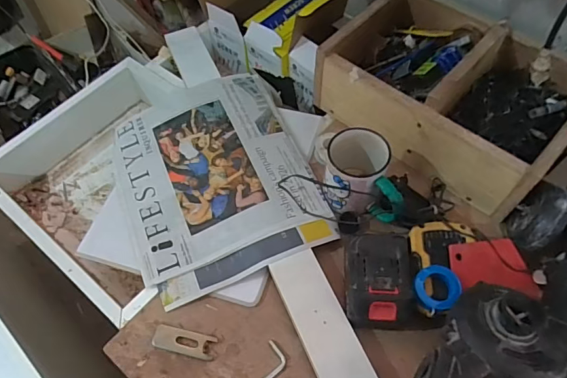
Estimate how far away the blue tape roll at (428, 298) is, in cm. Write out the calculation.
Edges: (414, 289), (462, 289)
Real size ≈ 5.6 cm
Apparent size = 462 − 414 = 48 px
Focal length ≈ 430 px
Distance from the camera = focal length × real size ÷ apparent size = 430 × 5.6 ÷ 48 = 50.2 cm
